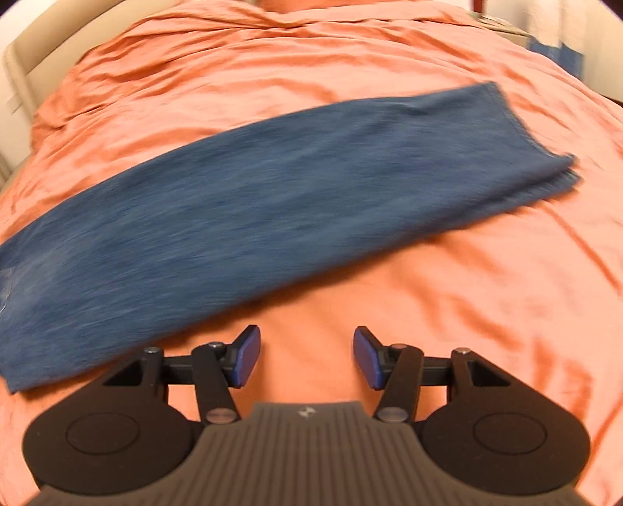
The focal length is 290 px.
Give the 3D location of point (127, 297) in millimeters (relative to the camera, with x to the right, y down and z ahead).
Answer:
(-159, 32, 215)

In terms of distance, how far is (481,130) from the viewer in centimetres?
26.4

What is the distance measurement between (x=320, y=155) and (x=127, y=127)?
41.7 centimetres

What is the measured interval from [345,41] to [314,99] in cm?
26.6

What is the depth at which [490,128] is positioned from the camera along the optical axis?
26.6 centimetres

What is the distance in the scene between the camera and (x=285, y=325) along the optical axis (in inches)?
7.69

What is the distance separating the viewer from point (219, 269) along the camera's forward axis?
0.718 ft

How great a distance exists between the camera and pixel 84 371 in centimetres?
18.5

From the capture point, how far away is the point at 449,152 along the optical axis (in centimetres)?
25.0

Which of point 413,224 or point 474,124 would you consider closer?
point 413,224

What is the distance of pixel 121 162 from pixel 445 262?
1.468 feet

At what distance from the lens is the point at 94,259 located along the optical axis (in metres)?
0.25

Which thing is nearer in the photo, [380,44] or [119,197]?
[119,197]

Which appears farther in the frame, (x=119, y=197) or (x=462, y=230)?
(x=119, y=197)

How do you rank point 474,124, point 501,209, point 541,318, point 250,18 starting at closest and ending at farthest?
1. point 541,318
2. point 501,209
3. point 474,124
4. point 250,18

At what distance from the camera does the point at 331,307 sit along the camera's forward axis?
197 millimetres

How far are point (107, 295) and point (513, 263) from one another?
0.35 metres

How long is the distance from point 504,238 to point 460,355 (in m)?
0.16

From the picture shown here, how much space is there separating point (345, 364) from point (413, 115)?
28.1 centimetres

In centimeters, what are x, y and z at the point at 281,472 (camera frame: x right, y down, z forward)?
(-0.5, 3.6, 4.0)

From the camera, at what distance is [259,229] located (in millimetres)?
233

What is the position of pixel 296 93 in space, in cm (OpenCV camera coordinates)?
(-1.8, -23.3, 35.3)

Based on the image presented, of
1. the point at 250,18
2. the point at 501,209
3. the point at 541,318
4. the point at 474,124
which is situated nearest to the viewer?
the point at 541,318
